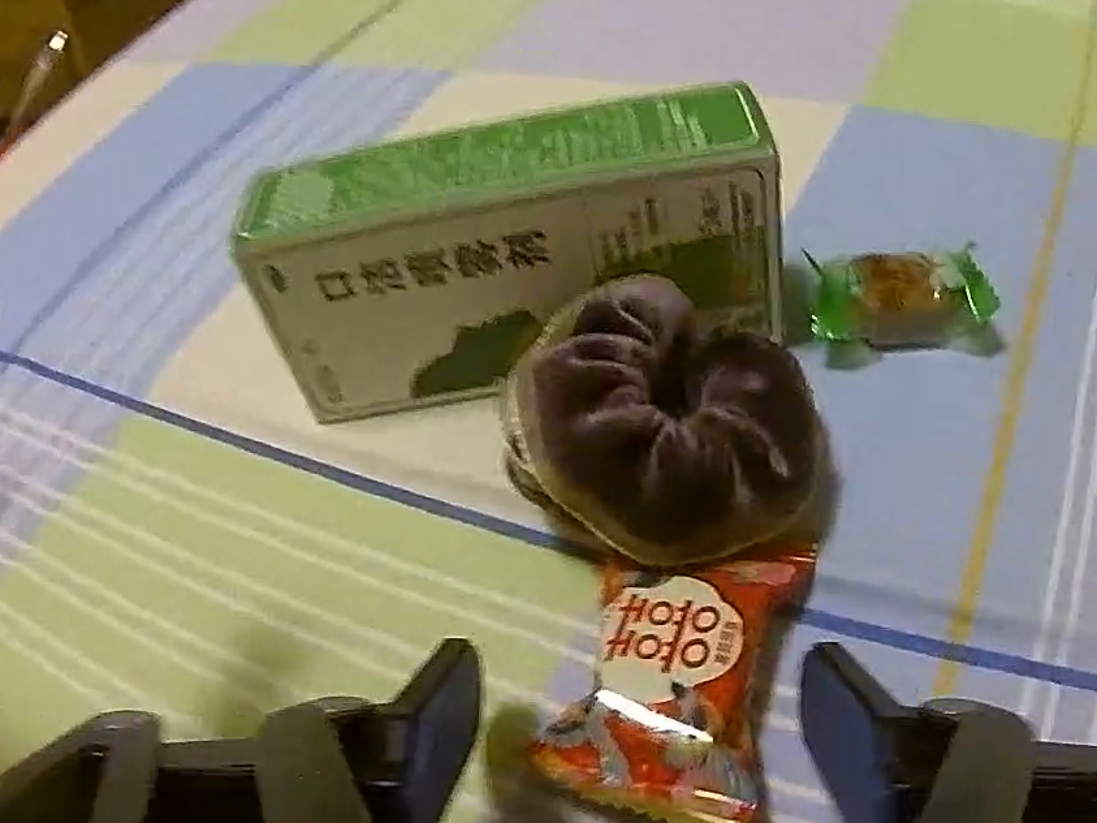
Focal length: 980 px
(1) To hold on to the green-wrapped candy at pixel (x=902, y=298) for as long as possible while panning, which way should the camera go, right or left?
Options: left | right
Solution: right
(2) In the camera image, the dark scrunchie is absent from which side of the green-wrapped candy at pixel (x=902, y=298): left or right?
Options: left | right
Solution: right
